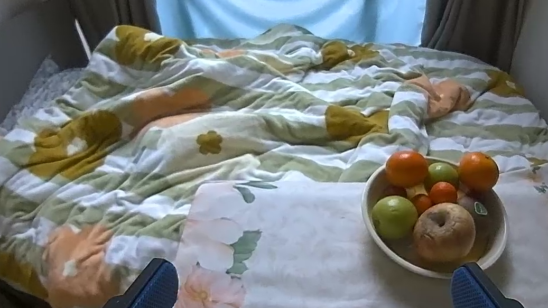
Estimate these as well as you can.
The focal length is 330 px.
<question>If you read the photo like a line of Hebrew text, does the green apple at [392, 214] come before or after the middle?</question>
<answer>before</answer>
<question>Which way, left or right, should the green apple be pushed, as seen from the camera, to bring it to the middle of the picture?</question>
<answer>left</answer>
